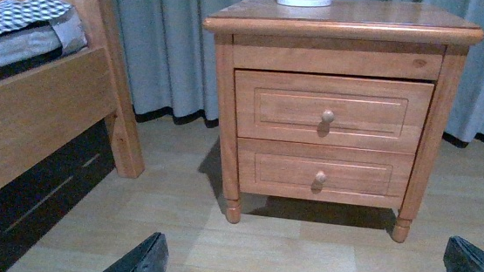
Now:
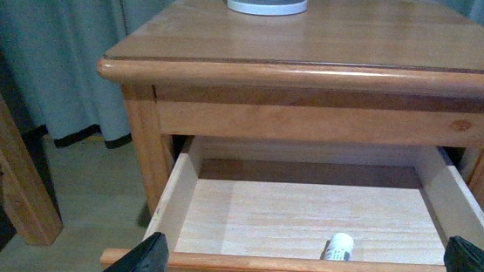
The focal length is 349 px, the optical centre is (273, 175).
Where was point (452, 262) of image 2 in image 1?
on the gripper
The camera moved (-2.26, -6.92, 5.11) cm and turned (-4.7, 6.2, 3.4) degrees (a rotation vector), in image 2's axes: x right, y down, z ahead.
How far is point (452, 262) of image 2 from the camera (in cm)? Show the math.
Match in image 1: it moves with the camera, so can't triangulate
Depth ≈ 10.0 cm
